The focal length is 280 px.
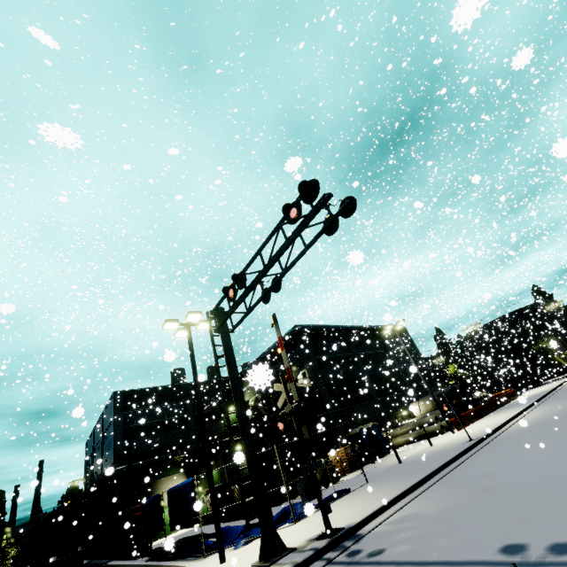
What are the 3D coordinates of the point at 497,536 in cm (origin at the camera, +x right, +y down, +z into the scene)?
(434, 513, 575)

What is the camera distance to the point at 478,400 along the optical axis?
35.6m

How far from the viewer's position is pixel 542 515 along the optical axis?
19.5 feet

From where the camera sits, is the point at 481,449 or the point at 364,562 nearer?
the point at 364,562

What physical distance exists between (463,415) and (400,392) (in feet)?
40.4

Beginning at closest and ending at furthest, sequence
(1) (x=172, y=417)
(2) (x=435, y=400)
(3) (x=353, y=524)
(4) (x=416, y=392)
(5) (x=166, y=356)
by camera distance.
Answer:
(5) (x=166, y=356), (3) (x=353, y=524), (2) (x=435, y=400), (1) (x=172, y=417), (4) (x=416, y=392)

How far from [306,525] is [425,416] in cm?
2492

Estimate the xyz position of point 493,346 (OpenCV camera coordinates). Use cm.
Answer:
(3959, 1197, 5356)

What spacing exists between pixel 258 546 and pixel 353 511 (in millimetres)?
3839

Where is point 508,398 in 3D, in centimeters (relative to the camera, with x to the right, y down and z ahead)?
(2565, 1310, 3238)

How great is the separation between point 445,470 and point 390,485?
8.22 ft

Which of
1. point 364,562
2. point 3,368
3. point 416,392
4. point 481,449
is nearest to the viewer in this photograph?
point 364,562

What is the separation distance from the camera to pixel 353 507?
11.2 m

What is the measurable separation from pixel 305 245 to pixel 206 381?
119 ft

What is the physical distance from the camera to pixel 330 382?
31.3 meters

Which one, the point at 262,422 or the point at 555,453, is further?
the point at 262,422

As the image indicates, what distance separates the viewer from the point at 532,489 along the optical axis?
7.42 m

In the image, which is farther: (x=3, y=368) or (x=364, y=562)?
(x=3, y=368)

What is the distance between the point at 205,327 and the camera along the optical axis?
1586cm

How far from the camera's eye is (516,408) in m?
23.9

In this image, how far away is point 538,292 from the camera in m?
63.7

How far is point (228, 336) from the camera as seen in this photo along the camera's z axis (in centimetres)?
1228

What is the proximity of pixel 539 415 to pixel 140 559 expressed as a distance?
94.0 ft
